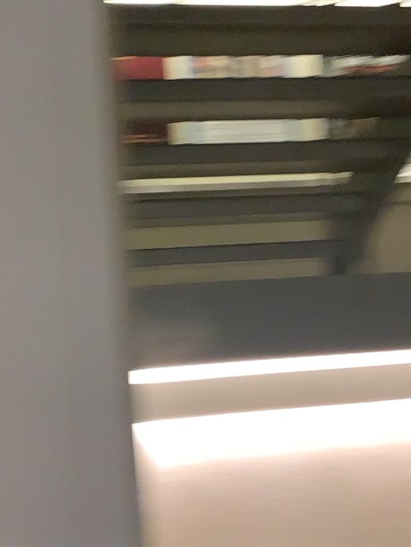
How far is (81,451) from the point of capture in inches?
56.5

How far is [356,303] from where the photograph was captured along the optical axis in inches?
162

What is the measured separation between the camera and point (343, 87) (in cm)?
321

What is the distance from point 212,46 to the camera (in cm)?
301
